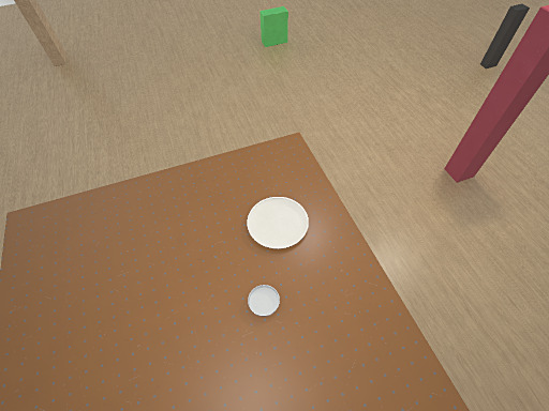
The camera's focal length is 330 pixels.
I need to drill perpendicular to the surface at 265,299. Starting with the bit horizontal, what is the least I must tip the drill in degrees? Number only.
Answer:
90
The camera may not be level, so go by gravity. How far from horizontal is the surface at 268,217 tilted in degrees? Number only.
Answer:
0
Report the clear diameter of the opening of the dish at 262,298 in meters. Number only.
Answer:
0.080
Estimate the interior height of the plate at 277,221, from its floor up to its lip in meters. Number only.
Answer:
0.011
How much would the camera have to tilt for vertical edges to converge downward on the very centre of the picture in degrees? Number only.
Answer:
35
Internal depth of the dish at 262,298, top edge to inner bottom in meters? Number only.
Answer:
0.012
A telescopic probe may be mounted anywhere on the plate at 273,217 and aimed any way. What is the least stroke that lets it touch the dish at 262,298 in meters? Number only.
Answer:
0.113
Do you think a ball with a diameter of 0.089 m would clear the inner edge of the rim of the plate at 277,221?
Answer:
yes
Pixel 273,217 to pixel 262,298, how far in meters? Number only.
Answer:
0.257
